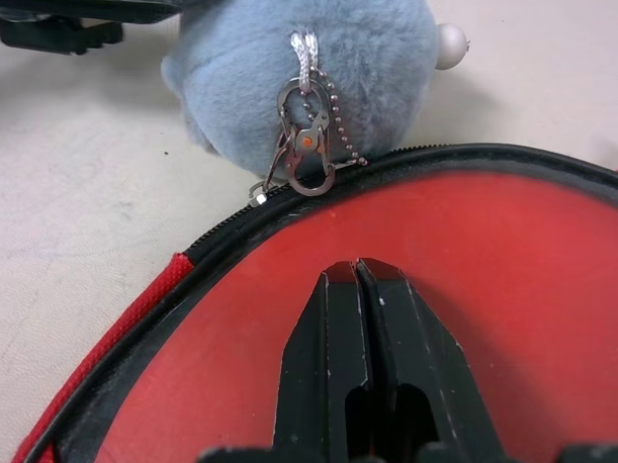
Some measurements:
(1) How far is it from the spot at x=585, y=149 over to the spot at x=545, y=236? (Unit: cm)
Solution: roughly 6.4 cm
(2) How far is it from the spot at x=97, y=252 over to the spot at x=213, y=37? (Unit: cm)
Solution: roughly 8.0 cm
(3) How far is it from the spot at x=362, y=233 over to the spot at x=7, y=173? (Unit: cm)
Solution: roughly 14.3 cm
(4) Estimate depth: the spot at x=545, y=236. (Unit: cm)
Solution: roughly 11.3 cm
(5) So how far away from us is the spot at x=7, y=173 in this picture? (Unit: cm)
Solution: roughly 15.6 cm
